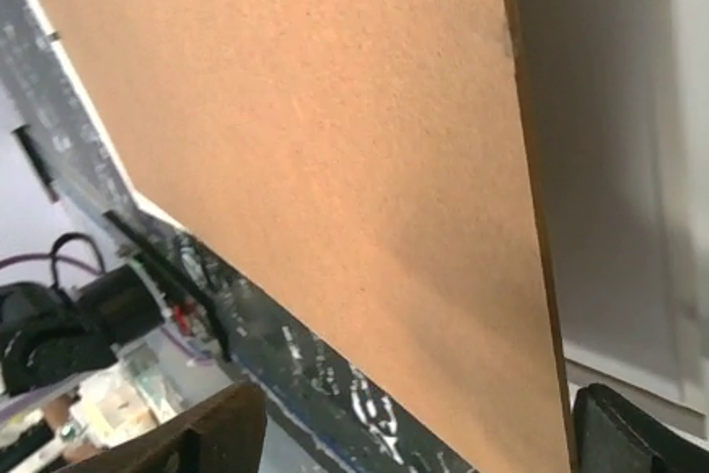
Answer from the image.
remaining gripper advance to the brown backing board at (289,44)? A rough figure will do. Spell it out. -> One hundred one millimetres
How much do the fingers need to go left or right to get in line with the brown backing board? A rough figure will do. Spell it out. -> Thirty-six millimetres to the left
